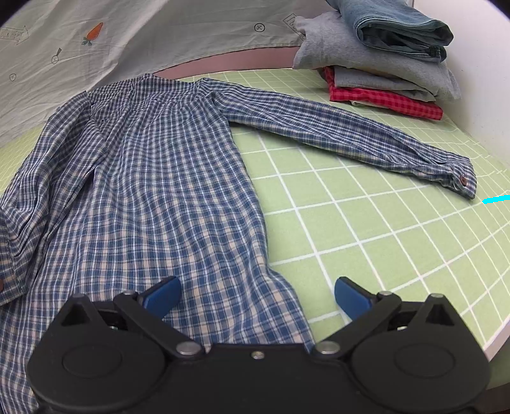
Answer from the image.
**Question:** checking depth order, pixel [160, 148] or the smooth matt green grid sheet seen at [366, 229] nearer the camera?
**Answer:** smooth matt green grid sheet seen at [366, 229]

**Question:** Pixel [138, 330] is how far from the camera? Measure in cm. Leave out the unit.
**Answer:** 6.3

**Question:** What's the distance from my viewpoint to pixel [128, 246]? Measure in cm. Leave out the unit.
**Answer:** 16.6

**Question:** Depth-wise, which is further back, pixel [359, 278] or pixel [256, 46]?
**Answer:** pixel [256, 46]

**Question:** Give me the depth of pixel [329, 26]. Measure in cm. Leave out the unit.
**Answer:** 30.3

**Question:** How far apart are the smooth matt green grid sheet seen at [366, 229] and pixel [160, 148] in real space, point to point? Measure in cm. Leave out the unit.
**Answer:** 24.6

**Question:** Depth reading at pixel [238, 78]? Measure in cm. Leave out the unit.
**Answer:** 47.6

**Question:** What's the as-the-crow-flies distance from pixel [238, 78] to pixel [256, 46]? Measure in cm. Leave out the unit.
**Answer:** 13.9

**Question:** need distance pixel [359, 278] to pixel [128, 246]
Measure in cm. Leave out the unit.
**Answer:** 17.7

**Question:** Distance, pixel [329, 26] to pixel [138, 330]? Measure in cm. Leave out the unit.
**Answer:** 47.9

